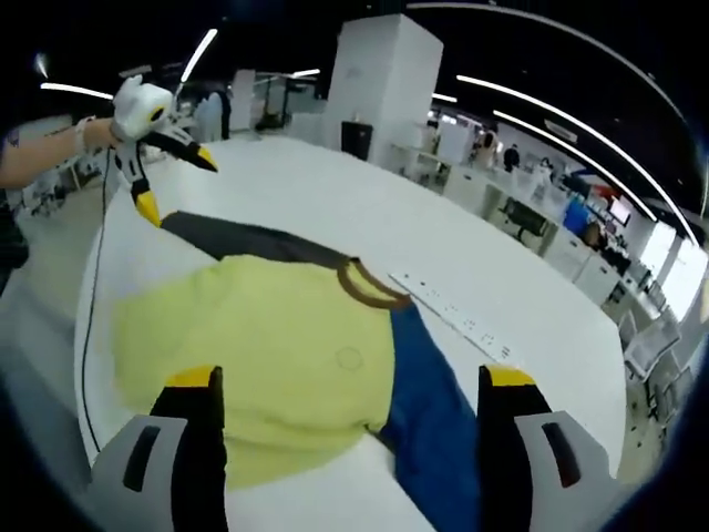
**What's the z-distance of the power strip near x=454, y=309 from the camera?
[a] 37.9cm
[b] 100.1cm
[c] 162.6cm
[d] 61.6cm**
a

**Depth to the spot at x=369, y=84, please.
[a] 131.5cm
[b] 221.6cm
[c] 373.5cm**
b

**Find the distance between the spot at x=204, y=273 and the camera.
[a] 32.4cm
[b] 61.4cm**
a

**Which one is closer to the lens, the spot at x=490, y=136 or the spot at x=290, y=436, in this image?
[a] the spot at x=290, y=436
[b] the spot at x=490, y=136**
a

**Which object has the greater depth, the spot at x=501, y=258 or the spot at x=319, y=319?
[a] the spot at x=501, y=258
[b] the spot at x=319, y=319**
a

